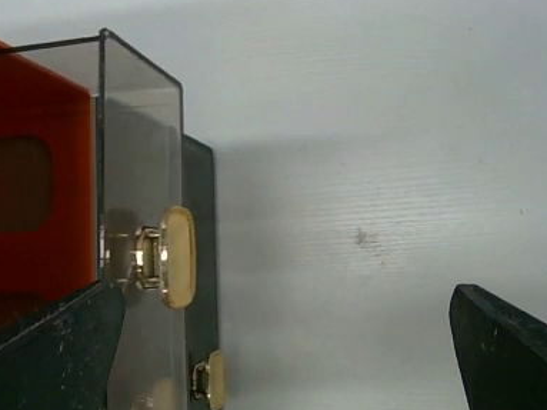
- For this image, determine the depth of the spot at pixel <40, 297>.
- Roughly 0.267 m
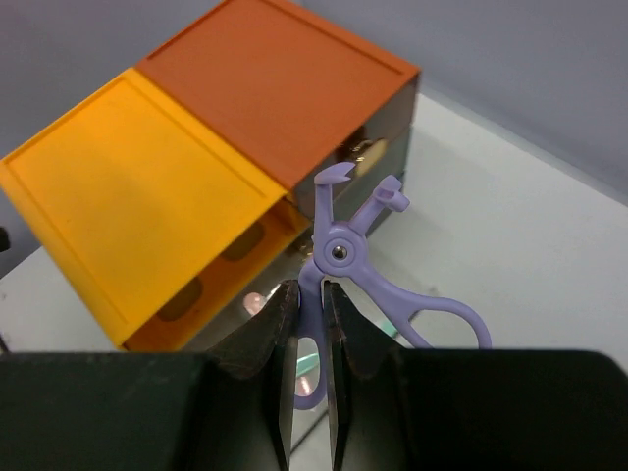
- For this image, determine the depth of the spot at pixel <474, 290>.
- Roughly 0.477 m
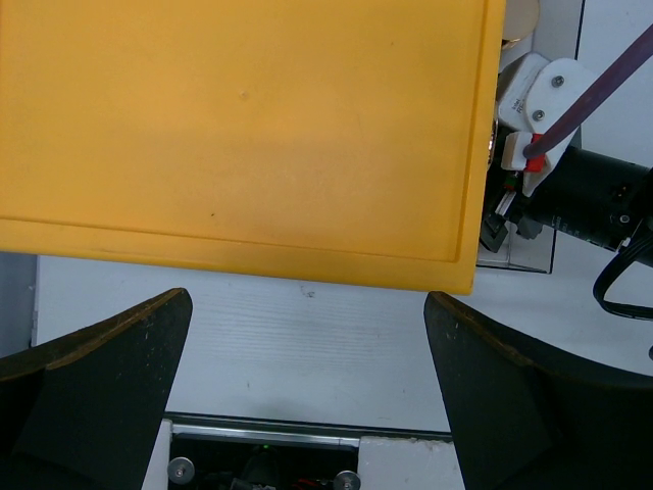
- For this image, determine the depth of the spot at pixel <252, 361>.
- Roughly 0.422 m
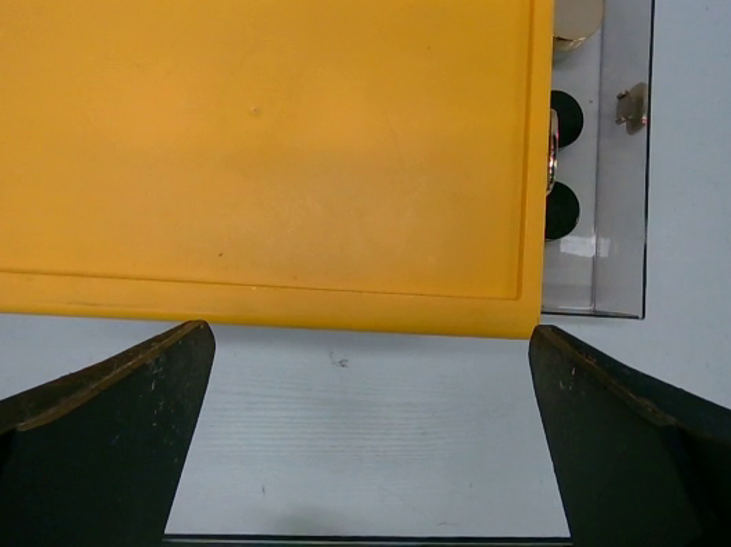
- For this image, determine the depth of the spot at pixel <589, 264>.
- Roughly 0.439 m
